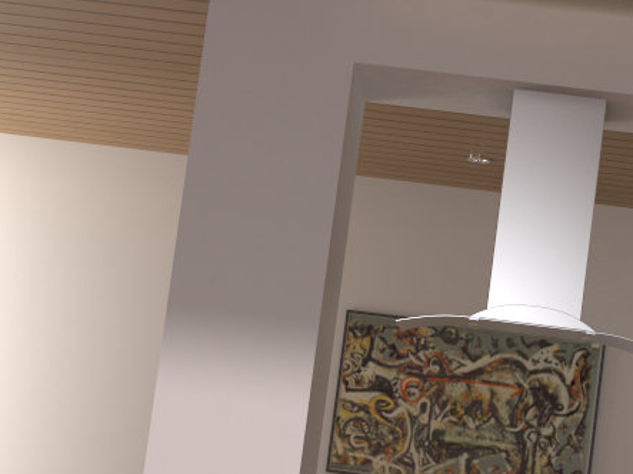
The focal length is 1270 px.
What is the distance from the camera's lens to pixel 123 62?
15.8 ft

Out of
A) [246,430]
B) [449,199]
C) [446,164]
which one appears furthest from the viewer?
[449,199]

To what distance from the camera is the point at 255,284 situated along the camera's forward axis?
3.32 m

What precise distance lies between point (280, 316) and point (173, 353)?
29 cm

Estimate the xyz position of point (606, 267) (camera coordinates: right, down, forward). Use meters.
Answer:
(1.42, 0.15, 6.13)

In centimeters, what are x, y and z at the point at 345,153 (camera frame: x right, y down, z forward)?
(8, -22, 342)

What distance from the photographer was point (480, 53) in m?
3.34

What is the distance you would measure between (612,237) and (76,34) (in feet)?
9.40

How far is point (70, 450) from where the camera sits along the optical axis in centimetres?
629

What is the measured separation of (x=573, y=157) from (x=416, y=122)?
1.76 metres

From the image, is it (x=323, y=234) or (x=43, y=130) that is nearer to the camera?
(x=323, y=234)

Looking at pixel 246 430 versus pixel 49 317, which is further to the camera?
pixel 49 317

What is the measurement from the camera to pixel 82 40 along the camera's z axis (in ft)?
15.1

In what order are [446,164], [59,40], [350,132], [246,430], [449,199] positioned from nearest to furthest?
[246,430], [350,132], [59,40], [446,164], [449,199]

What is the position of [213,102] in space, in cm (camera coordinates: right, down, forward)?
(-27, -35, 341)

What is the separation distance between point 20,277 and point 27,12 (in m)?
2.35

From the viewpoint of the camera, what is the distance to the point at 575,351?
607cm

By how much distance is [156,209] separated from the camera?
6.42 meters

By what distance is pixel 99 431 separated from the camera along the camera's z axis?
20.6ft

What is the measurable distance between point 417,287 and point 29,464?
2.10 m

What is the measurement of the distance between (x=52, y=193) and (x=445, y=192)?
77.1 inches

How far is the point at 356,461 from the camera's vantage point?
6.11 m
